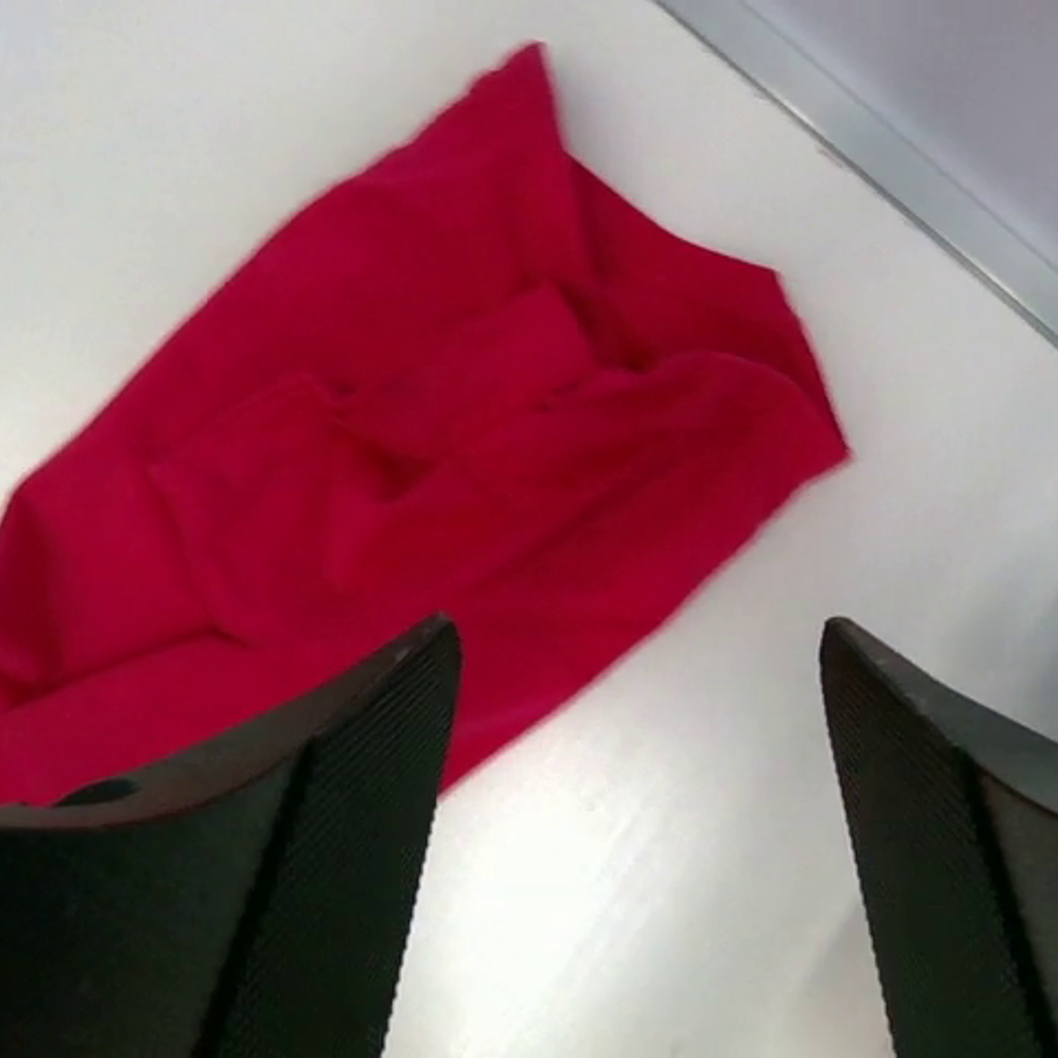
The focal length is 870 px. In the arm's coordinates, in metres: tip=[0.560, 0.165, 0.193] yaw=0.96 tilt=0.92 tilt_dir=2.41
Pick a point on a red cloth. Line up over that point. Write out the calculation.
Red cloth: pixel (479, 397)
Spot straight below the gripper: (576, 595)
Gap right in the image ≈ -0.034 m
Gap up in the image ≈ 0.068 m
Image right, in the arm's axes = (cos(yaw), sin(yaw)) = (cos(0.96), sin(0.96)) = (0.574, 0.819)
Image up, in the arm's axes = (-sin(yaw), cos(yaw)) = (-0.819, 0.574)
Move = gap right × image right + gap up × image up = -0.034 × (0.574, 0.819) + 0.068 × (-0.819, 0.574) = (-0.075, 0.011) m
New position = tip + move = (0.560, 0.165) + (-0.075, 0.011) = (0.485, 0.176) m
Length of the move = √((-0.075)² + 0.011²) = 0.076 m
Lined up before the move (within 0.02 m)? 0.076 ≥ 0.02, so no
